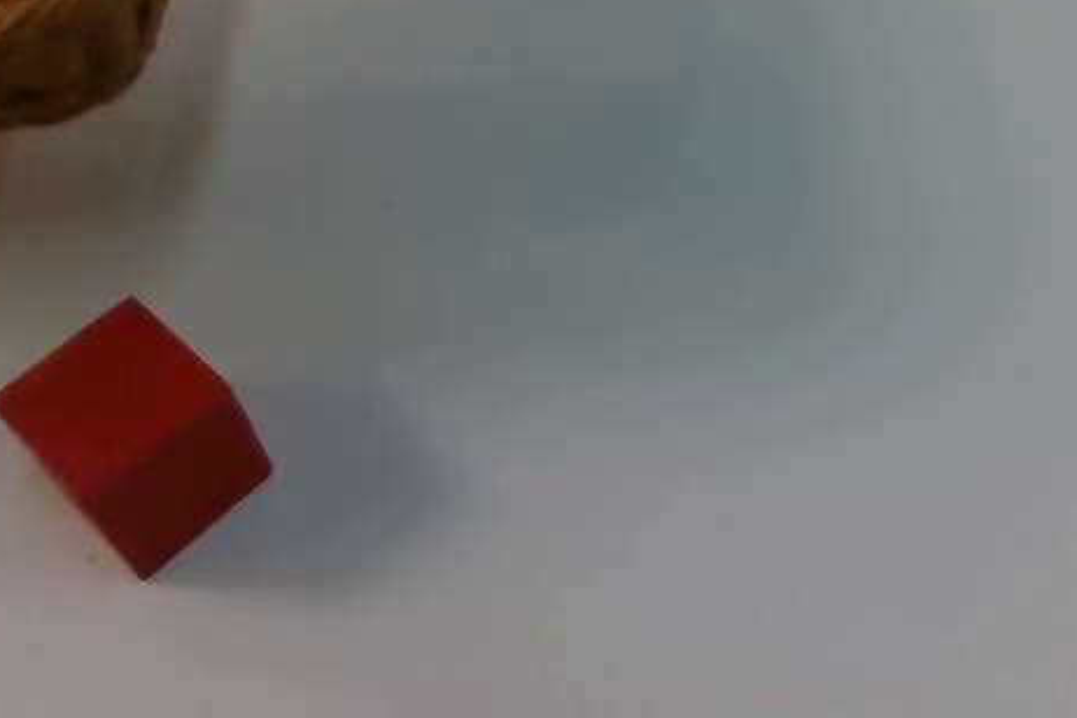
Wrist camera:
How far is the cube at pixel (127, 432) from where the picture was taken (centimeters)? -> roughly 39.2 cm
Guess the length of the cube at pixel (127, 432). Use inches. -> roughly 2.7 in
